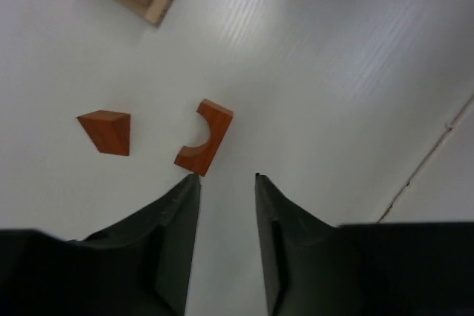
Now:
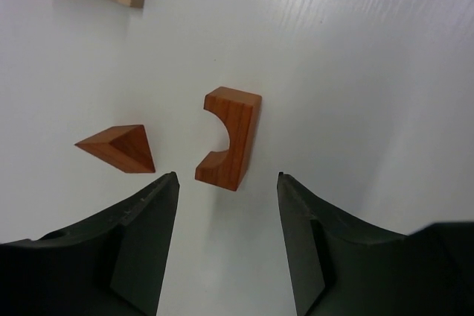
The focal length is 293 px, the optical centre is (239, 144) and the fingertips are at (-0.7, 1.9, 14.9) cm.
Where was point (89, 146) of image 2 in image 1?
[89, 121]
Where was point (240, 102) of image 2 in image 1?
[226, 113]
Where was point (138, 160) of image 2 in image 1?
[121, 143]
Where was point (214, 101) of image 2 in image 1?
[206, 108]
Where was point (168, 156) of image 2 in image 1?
[144, 144]
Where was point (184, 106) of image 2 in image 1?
[172, 107]
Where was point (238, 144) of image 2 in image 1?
[215, 142]
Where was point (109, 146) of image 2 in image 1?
[108, 125]
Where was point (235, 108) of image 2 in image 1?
[221, 116]
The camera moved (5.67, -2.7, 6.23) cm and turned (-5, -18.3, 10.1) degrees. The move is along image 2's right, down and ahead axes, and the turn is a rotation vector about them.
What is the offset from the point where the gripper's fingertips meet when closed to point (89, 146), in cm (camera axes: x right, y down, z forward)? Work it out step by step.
Match in image 1: (89, 121)
Lens distortion: small
With the camera's turn undone = (89, 121) rotated by (5, 18.3, -10.1) degrees = (189, 115)
Parallax in x = 189 - 89 = 100 px
Pixels from centre = 189 - 239 = -50 px
Depth = (focal length · move right - pixels from centre · move ahead) / parallax = (293 · 5.67 - (-50) · 6.23) / 100 = (1661.31 - (-311.5)) / 100 = 1972.81 / 100 = 19.7 cm
Right of the camera = (x - centre x) · depth / focal length = (89 - 239) · 19.7 / 293 = -10.1 cm
Down from the camera = (y - centre y) · depth / focal length = (146 - 144) · 19.7 / 293 = 0.1 cm
From the fingertips = (right, down, depth) - fingertips = (-10.1, 0.1, 19.7) - (-0.7, 1.9, 14.9) = (-9.4, -1.8, 4.8) cm
Is that point where the fingertips would close? no
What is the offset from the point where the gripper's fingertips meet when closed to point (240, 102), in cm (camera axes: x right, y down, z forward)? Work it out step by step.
Match in image 1: (226, 113)
Lens distortion: small
With the camera's turn undone = (226, 113) rotated by (5, 18.3, -10.1) degrees = (314, 80)
Parallax in x = 314 - 240 = 74 px
Pixels from centre = 314 - 239 = 75 px
Depth = (focal length · move right - pixels from centre · move ahead) / parallax = (293 · 5.67 - 75 · 6.23) / 74 = (1661.31 - 467.25) / 74 = 1194.06 / 74 = 16.1 cm
Right of the camera = (x - centre x) · depth / focal length = (240 - 239) · 16.1 / 293 = 0.1 cm
Down from the camera = (y - centre y) · depth / focal length = (102 - 144) · 16.1 / 293 = -2.3 cm
From the fingertips = (right, down, depth) - fingertips = (0.1, -2.3, 16.1) - (-0.7, 1.9, 14.9) = (0.8, -4.2, 1.2) cm
Is that point where the fingertips would close? no
